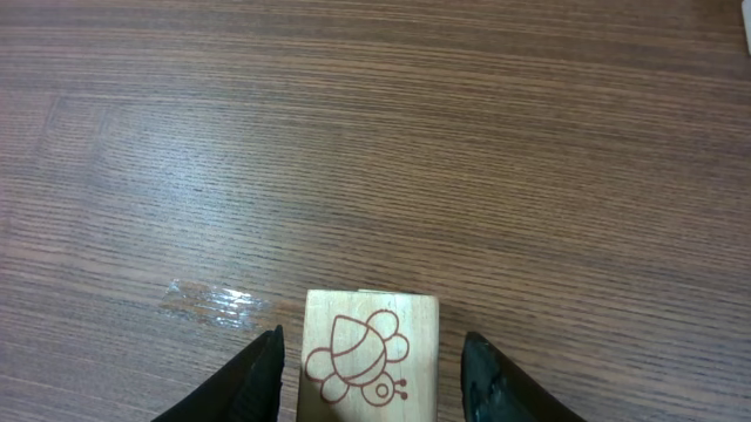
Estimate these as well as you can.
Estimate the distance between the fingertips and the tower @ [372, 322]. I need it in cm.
1.5 cm.

